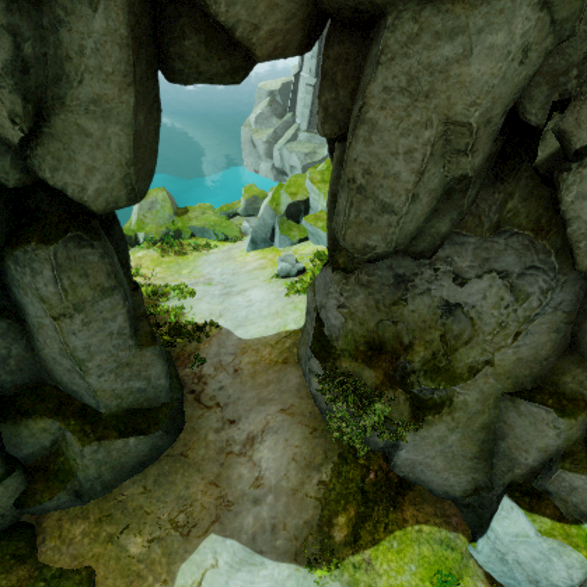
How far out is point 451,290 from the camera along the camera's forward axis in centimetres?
957

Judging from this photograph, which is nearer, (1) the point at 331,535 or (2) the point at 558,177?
(2) the point at 558,177

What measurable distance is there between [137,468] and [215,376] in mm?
3782

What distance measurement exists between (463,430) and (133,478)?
28.4 ft

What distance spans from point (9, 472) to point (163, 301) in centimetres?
961

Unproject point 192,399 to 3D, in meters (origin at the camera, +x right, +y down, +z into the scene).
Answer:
(-3.25, 3.43, 13.72)

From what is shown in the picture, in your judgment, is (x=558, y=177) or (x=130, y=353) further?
(x=130, y=353)

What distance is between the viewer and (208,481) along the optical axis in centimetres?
1192

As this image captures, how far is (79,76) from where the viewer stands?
7112 mm

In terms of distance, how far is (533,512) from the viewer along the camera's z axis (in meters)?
8.95

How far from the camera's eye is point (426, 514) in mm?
10130

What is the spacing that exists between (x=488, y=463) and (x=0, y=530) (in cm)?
1222

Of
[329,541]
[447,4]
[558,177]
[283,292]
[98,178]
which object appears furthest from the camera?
[283,292]

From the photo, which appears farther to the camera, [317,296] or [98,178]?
[317,296]

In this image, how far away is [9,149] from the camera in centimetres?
738

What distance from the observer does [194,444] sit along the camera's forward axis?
1265 centimetres

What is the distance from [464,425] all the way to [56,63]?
987cm

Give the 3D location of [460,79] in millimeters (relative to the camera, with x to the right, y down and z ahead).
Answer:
(2087, -2702, 6467)

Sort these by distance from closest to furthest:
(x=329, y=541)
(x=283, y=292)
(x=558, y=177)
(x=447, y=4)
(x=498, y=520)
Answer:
(x=447, y=4) < (x=558, y=177) < (x=498, y=520) < (x=329, y=541) < (x=283, y=292)

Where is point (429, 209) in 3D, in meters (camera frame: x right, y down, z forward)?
(2.24, -1.36, 8.19)

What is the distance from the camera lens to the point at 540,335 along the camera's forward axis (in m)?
9.09

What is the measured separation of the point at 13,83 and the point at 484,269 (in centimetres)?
849

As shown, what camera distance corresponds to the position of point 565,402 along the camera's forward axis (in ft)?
29.4
